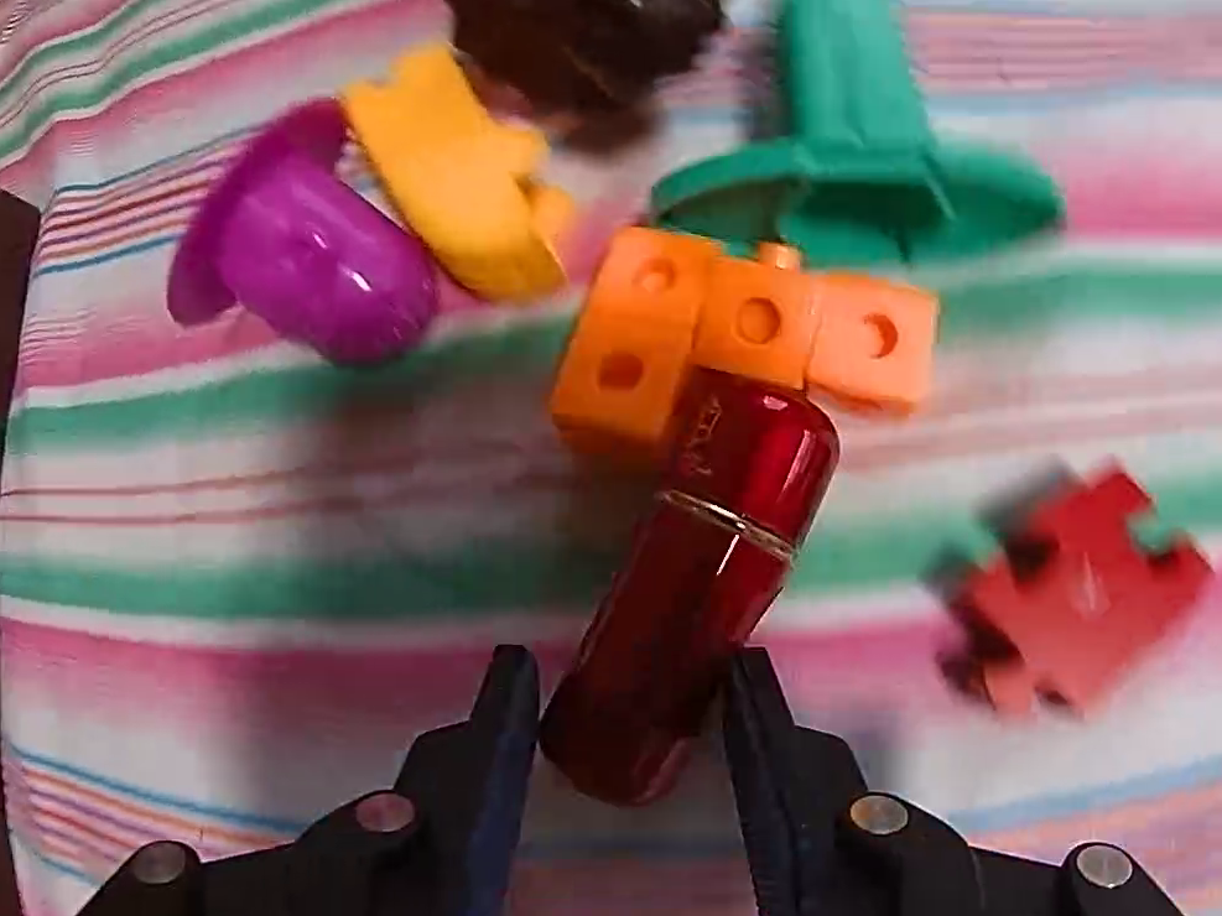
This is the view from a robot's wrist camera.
For a two-finger grasp, how wide is the shiny red cylinder, in m?
Approximately 0.021 m.

Calculate the distance from the orange block at x=628, y=358 to the striped cloth at x=1220, y=95. (in m)
Approximately 0.158 m.

